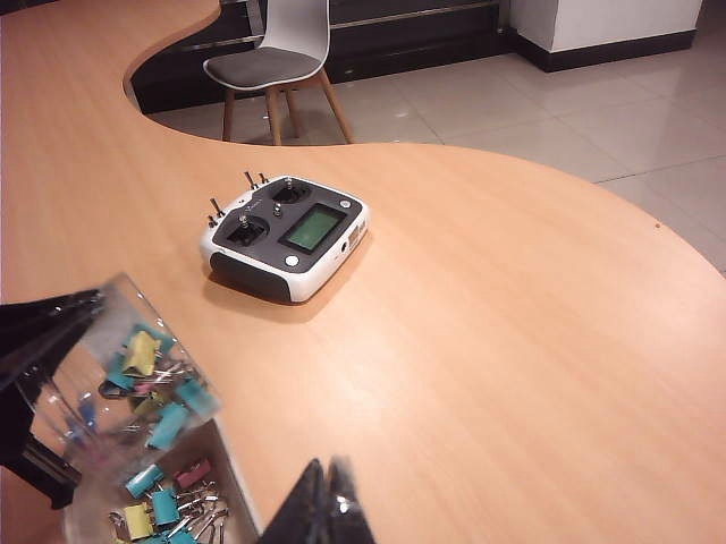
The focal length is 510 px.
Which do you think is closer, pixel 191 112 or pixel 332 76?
pixel 191 112

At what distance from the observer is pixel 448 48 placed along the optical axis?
3.422m

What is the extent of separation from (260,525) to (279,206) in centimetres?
37.4

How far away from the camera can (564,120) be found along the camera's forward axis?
2710 millimetres

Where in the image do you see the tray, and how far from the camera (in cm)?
(236,486), 36.2 cm

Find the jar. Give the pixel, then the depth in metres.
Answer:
(119, 380), 0.274 metres

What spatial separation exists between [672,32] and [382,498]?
3.816m

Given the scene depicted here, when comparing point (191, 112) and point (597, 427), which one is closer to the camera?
point (597, 427)

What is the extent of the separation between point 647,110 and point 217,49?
243.8 cm

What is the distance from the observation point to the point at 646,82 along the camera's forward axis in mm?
3006

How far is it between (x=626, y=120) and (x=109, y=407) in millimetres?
2913

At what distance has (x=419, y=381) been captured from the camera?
0.476 m

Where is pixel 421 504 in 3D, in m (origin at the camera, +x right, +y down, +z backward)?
(0.039, 0.176, -0.389)

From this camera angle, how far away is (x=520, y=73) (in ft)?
10.684

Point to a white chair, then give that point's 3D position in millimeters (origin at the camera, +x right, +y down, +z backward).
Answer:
(278,51), at (-394, -949, -2244)

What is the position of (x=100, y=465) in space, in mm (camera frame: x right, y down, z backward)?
(-147, 107, -283)

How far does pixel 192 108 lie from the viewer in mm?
3155

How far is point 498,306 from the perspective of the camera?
54.4cm

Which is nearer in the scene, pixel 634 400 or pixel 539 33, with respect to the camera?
pixel 634 400

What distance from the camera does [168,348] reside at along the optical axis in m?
0.285
